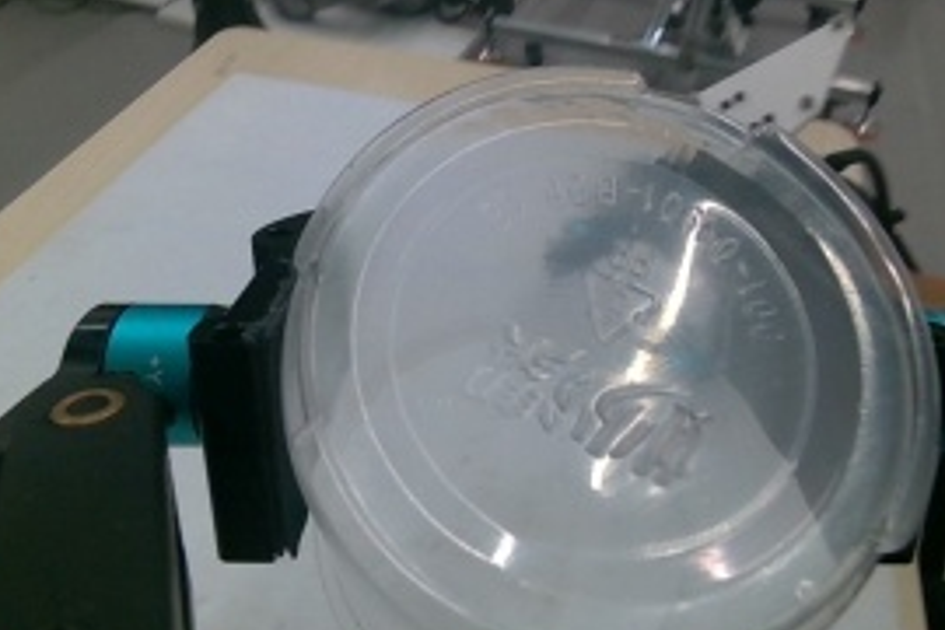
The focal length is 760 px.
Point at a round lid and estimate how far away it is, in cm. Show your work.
Location: (610, 383)
Endpoints: (285, 372), (932, 372)
Span in the image = 932 - 285 = 647 px
True span ~ 7.0 cm
Depth = focal length * true span / span in the image = 760 * 7.0 / 647 = 8.2 cm
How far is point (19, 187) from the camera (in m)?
1.545
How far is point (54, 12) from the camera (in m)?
2.141
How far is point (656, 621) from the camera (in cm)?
7.5
